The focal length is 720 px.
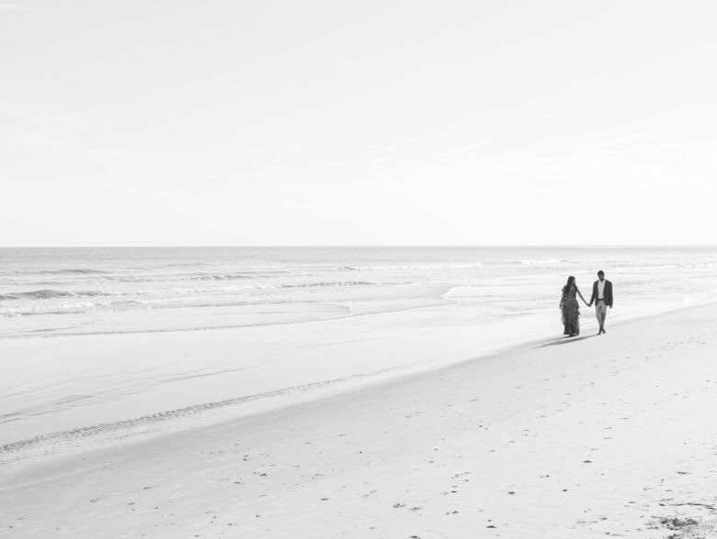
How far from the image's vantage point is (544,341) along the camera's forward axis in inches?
812

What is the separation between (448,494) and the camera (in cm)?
689

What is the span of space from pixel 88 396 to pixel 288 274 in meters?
60.5

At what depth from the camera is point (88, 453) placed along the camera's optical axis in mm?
9777

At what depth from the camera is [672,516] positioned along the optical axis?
5.86 m

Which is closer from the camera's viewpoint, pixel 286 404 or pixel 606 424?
pixel 606 424

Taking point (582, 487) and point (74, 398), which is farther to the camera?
point (74, 398)

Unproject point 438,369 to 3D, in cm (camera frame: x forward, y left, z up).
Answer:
(1631, -178, -225)

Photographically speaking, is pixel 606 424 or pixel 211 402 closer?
pixel 606 424

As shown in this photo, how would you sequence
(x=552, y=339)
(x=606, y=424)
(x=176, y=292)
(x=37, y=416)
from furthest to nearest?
(x=176, y=292)
(x=552, y=339)
(x=37, y=416)
(x=606, y=424)

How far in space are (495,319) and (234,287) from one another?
2896 cm

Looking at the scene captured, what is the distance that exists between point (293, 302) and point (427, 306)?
7915 millimetres

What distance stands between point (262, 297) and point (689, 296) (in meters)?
23.4

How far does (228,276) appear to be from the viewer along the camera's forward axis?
69.6 metres

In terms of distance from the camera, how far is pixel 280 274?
74.1 metres

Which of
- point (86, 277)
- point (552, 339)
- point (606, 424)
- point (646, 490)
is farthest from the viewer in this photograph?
point (86, 277)

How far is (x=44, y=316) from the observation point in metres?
30.8

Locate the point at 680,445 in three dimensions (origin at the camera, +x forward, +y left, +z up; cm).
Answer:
(802, -347, -190)

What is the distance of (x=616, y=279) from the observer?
6200 centimetres

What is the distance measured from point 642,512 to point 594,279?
61.3 m

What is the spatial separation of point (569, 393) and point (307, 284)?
150 ft

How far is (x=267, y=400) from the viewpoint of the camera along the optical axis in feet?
43.9

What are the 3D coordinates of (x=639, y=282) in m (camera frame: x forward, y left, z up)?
(54.53, -20.70, -0.98)
